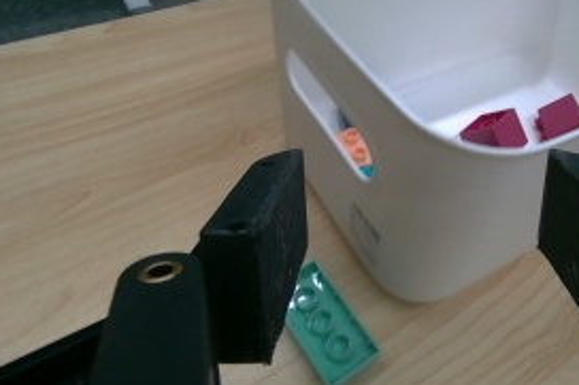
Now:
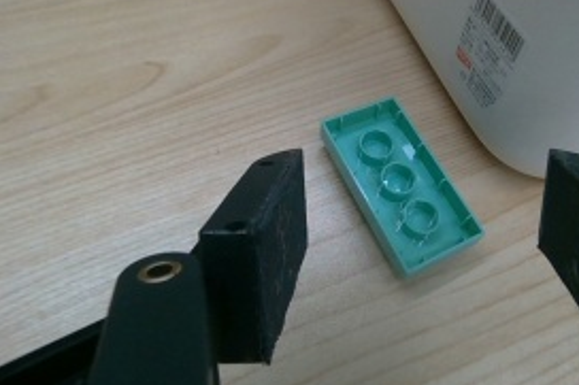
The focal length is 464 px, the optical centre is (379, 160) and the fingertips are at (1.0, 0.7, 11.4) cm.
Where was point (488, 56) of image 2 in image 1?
[366, 237]
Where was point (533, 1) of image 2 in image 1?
[379, 217]
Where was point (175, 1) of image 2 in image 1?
[154, 202]
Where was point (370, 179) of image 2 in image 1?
[302, 323]
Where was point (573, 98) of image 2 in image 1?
[416, 265]
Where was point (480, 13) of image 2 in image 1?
[356, 213]
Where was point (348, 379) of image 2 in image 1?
out of view
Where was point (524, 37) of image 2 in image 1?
[380, 233]
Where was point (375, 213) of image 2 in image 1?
[307, 348]
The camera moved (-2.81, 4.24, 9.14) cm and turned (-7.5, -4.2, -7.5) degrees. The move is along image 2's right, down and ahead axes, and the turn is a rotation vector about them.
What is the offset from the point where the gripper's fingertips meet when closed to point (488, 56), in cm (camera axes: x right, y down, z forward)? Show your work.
Match in image 1: (366, 237)
Lens distortion: small
Without the rotation = (366, 237) rotated by (7.5, 4.2, 7.5) degrees = (394, 176)
Parallax in y = 176 - 56 = 120 px
Pixels from centre = 176 - 160 = 16 px
Depth = (focal length · move down - pixels from centre · move ahead) / parallax = (464 · 4.24 - 16 · 9.14) / 120 = (1967.36 - 146.24) / 120 = 1821.12 / 120 = 15.2 cm
Right of the camera = (x - centre x) · depth / focal length = (488 - 379) · 15.2 / 464 = 3.6 cm
Down from the camera = (y - centre y) · depth / focal length = (56 - 160) · 15.2 / 464 = -3.4 cm
From the fingertips = (right, down, depth) - fingertips = (3.6, -3.4, 15.2) - (1.0, 0.7, 11.4) = (2.6, -4.1, 3.8) cm
Between the fingers? no
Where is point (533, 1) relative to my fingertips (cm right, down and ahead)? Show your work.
Match in image 1: (379, 217)
Lens distortion: small
Without the rotation = (379, 217) rotated by (7.5, 4.2, 7.5) degrees = (409, 158)
Parallax in y = 158 - 1 = 157 px
Pixels from centre = 158 - 160 = -2 px
Depth = (focal length · move down - pixels from centre · move ahead) / parallax = (464 · 4.24 - (-2) · 9.14) / 157 = (1967.36 - (-18.28)) / 157 = 1985.64 / 157 = 12.6 cm
Right of the camera = (x - centre x) · depth / focal length = (533 - 379) · 12.6 / 464 = 4.2 cm
Down from the camera = (y - centre y) · depth / focal length = (1 - 160) · 12.6 / 464 = -4.3 cm
From the fingertips = (right, down, depth) - fingertips = (4.2, -4.3, 12.6) - (1.0, 0.7, 11.4) = (3.2, -5.0, 1.2) cm
Between the fingers? no
